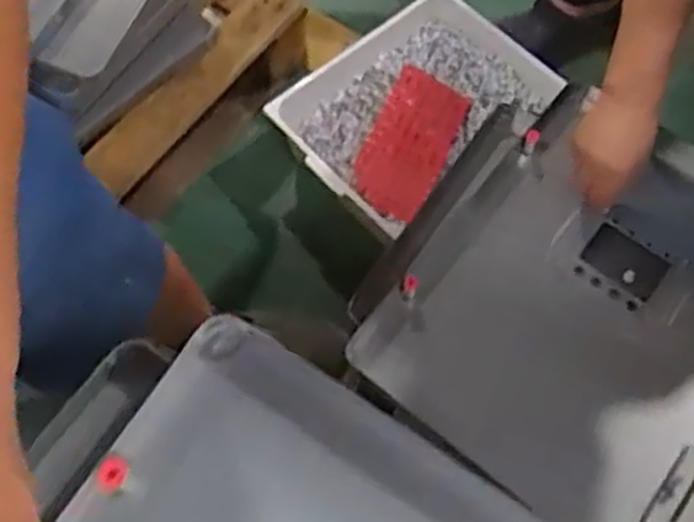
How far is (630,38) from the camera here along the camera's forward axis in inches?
36.01

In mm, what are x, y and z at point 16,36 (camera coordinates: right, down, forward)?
(-124, -84, 317)

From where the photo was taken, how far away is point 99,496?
0.54 metres

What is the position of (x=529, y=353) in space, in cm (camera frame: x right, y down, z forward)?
(19.3, 9.6, 94.1)

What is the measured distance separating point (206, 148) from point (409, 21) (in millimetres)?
378

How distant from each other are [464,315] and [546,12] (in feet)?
1.97

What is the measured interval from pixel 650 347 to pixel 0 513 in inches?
30.14

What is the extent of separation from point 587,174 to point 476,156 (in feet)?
0.49

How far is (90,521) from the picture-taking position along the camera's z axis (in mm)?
533

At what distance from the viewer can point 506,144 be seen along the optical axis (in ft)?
3.49

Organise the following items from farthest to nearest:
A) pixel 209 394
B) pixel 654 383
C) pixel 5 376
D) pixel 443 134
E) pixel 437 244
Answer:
pixel 443 134 > pixel 437 244 > pixel 654 383 > pixel 209 394 > pixel 5 376

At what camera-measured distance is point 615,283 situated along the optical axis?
0.98m

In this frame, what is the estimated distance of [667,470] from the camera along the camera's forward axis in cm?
88.2

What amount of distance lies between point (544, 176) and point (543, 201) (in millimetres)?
37

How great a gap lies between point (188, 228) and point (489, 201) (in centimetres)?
47.8

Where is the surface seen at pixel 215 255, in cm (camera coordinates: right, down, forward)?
(-19.6, -1.0, 130.5)

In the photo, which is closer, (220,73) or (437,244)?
(437,244)

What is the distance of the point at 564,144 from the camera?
1015 mm

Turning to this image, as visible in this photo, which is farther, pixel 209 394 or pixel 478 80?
pixel 478 80

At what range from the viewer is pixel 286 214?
133.0 centimetres

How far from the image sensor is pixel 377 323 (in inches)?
38.56

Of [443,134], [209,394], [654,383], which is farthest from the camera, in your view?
[443,134]

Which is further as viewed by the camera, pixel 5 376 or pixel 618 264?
pixel 618 264
